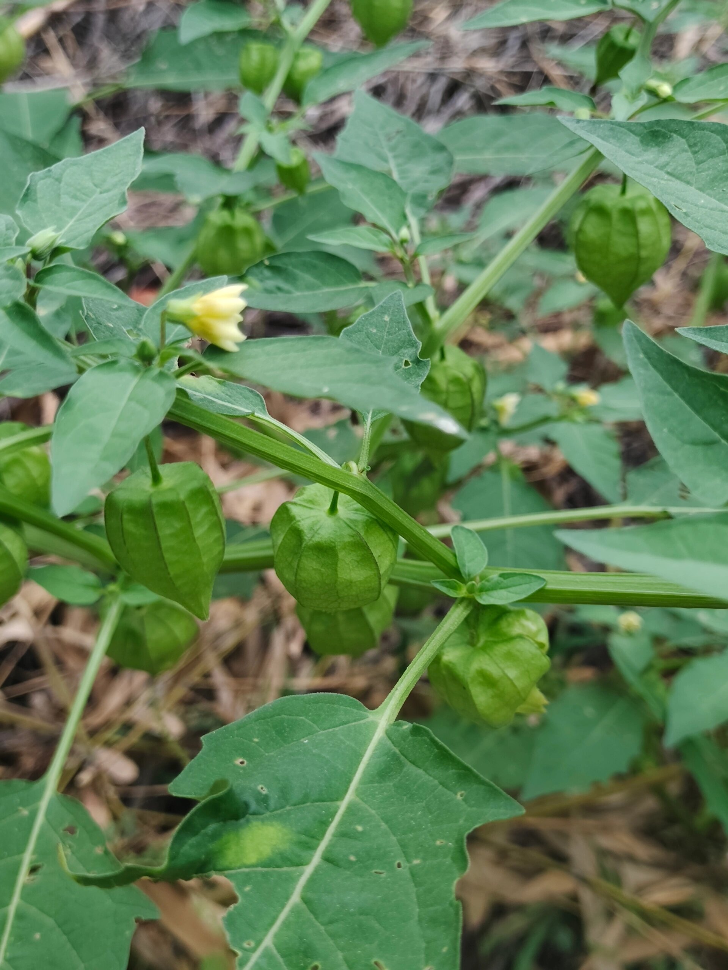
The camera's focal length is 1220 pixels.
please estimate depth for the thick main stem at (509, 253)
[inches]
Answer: Approximately 12.5 in.
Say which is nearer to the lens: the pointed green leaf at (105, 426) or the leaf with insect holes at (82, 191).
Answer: The pointed green leaf is closer to the camera.
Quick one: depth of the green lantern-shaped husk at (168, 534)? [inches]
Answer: Around 10.0 in.
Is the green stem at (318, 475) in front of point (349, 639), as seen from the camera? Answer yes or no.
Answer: Yes.
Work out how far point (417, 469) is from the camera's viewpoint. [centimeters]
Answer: Estimated at 38.1 cm.
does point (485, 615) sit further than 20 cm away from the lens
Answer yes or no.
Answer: Yes.
